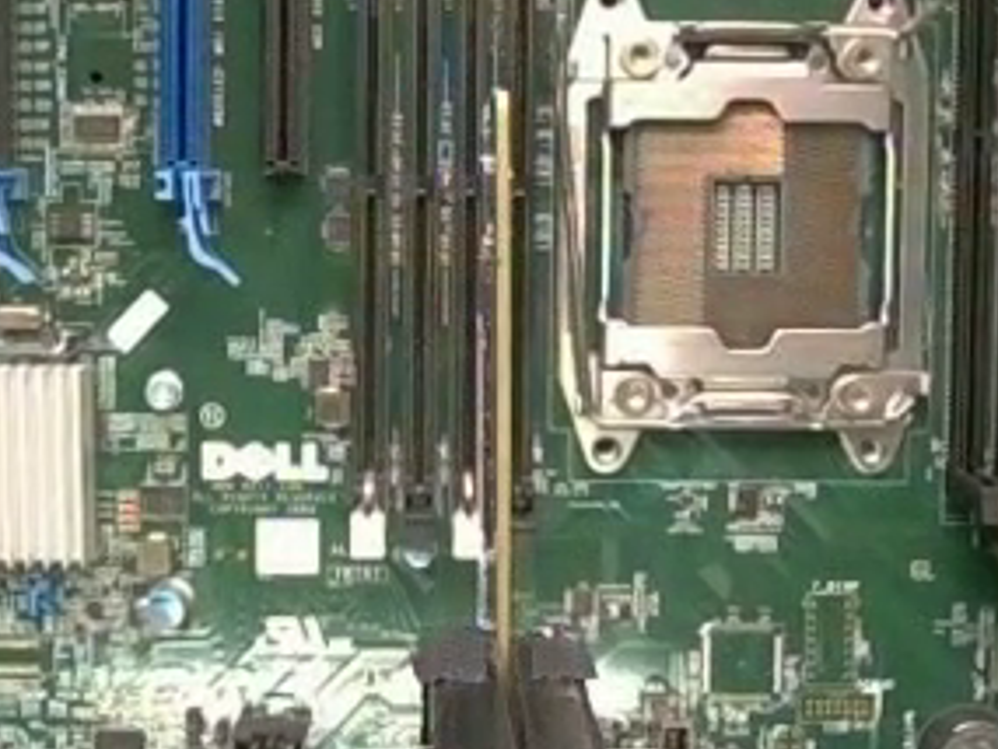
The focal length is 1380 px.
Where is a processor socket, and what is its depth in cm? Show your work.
Pixel: (751, 159)
Opposite edges: (740, 428), (748, 25)
Apparent size = sqrt((748 - 740)**2 + (428 - 25)**2) = 403 px
Real size ~ 8.4 cm
Distance = focal length * real size / apparent size = 1380 * 8.4 / 403 = 28.8 cm
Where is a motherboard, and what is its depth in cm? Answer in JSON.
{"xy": [460, 173], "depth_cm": 28.7}
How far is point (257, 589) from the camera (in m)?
0.293
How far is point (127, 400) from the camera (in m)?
0.291
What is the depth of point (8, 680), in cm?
29.3
